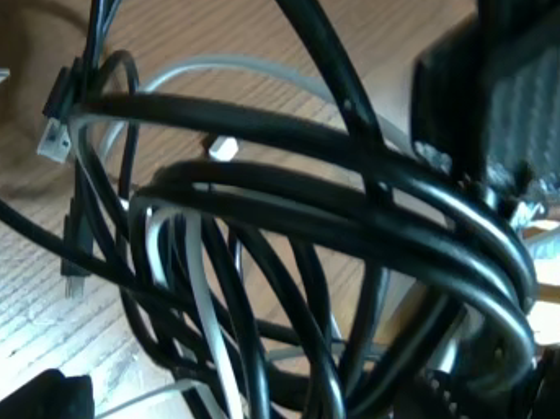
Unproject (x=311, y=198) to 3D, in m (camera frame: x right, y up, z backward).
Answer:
(0.005, 0.002, -0.081)

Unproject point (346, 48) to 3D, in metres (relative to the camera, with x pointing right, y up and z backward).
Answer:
(0.041, 0.101, -0.335)

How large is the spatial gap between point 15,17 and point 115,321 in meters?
0.13

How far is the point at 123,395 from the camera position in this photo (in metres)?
0.24

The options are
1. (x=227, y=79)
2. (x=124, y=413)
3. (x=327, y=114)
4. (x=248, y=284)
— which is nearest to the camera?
(x=124, y=413)

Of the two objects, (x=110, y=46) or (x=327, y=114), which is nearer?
(x=110, y=46)

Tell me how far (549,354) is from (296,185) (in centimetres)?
35.9

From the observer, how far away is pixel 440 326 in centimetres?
10.0

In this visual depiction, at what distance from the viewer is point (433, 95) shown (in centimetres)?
6.9

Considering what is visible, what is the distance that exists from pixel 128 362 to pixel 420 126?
20.4 cm

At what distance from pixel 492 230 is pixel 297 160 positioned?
0.764ft

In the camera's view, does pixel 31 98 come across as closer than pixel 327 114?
Yes

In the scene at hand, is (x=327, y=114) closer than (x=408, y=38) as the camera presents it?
Yes

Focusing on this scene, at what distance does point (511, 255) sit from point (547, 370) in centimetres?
32.6

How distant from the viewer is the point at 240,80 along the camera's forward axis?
0.885ft

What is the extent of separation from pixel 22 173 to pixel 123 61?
0.196ft

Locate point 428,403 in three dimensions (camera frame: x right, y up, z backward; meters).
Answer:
(0.025, -0.033, -0.091)

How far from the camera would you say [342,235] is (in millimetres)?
81

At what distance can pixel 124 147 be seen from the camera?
0.22 meters

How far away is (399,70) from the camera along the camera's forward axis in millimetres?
385

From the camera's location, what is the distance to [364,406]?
0.11 meters

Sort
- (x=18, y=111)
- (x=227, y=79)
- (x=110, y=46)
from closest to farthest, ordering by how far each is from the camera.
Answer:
(x=18, y=111) → (x=110, y=46) → (x=227, y=79)

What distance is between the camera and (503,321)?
0.09 meters
